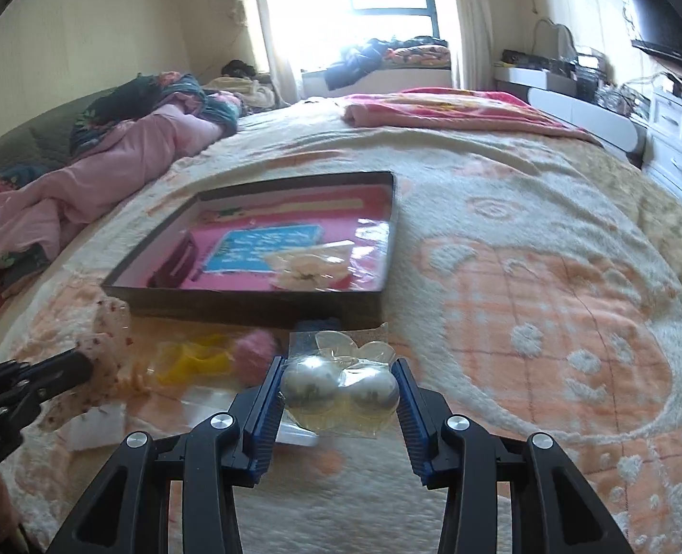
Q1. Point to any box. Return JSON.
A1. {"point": [247, 306]}

